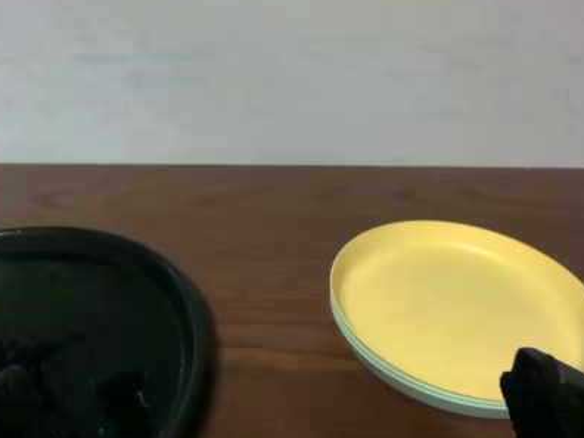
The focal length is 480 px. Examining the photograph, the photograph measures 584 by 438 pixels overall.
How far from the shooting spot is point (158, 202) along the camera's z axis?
53.8cm

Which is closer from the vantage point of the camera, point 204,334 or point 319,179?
point 204,334

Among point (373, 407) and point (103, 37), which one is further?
point (103, 37)

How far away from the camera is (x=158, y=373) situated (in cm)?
31.5

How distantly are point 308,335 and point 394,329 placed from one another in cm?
6.2

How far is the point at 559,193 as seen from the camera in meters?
0.562

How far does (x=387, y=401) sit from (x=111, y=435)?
6.65 inches

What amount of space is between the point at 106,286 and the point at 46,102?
0.324 m

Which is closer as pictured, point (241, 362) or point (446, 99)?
point (241, 362)

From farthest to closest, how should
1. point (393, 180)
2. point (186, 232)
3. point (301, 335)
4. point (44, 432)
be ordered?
point (393, 180) > point (186, 232) > point (301, 335) > point (44, 432)

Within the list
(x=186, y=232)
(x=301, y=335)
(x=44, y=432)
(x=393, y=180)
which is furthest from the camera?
(x=393, y=180)

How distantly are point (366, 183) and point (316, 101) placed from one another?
0.386 ft

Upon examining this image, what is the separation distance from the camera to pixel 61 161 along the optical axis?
2.068 ft

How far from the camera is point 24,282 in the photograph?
1.302 ft

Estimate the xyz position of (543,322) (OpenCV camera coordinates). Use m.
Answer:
(0.182, 0.075, 0.358)

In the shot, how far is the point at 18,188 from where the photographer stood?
0.573 metres

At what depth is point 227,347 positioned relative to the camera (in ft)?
1.126

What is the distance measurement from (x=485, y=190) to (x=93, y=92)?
0.488 m

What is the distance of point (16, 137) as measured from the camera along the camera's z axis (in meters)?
0.615

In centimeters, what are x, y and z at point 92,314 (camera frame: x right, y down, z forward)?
(-15.7, 7.5, 36.4)

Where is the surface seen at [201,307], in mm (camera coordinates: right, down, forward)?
(-69, 67, 356)

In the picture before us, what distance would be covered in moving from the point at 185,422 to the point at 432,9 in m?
0.488

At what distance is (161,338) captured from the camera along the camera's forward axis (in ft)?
1.129
